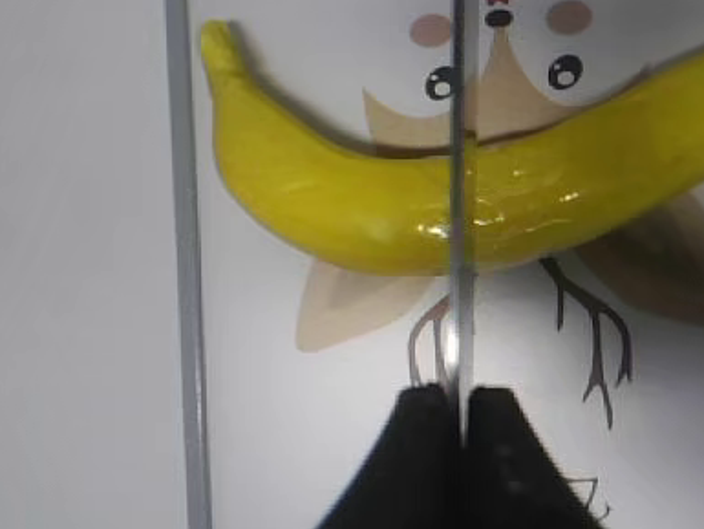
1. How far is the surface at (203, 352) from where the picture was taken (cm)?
Around 30 cm.
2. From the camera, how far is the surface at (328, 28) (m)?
That's 0.29 m.
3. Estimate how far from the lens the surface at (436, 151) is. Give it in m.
0.28 m from the camera.
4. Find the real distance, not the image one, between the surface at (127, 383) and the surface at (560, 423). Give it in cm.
Approximately 14 cm.
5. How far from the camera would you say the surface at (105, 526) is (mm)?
The camera is 311 mm from the surface at (105, 526).
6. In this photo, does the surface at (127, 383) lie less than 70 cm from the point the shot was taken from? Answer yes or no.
Yes
